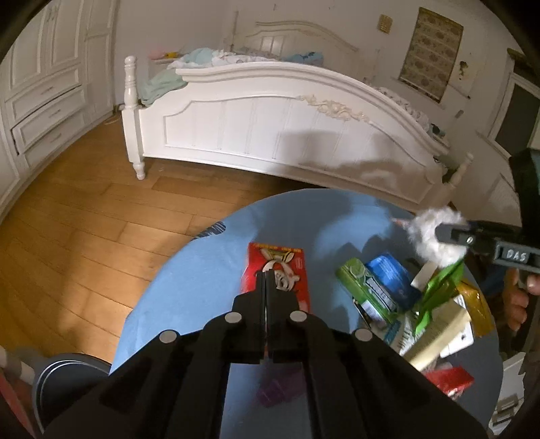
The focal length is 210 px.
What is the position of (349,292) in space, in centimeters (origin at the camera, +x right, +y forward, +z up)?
(8.6, 19.2, -7.0)

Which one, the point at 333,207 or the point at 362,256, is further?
the point at 333,207

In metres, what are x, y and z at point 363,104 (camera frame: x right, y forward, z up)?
(0.418, 0.696, 0.504)

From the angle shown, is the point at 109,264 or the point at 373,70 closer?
the point at 109,264

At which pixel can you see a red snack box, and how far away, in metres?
(300, 270), 0.160 metres

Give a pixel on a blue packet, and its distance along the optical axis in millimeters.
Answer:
(387,273), 188 millimeters

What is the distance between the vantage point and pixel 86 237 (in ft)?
2.326

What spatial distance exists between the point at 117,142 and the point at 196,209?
1.075m

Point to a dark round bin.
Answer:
[68,371]

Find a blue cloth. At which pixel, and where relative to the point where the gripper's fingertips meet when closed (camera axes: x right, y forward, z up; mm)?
[202,286], offset (-52, 33, -17)

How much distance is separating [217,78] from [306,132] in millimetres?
445

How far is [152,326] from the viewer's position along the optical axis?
0.426 feet

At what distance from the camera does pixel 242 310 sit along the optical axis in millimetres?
87

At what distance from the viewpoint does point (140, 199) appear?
0.933 metres

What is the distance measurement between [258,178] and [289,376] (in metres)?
1.155

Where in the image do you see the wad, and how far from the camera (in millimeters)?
(425, 232), 156 millimeters

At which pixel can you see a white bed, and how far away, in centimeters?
[270,118], 79.9 centimeters

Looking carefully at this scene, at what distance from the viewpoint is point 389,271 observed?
0.189m

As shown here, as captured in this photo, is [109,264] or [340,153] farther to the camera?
[340,153]

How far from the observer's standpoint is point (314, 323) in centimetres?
7.3

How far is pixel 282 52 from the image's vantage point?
1951 mm

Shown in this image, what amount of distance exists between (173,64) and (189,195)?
677 millimetres

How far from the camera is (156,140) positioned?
88.7 centimetres
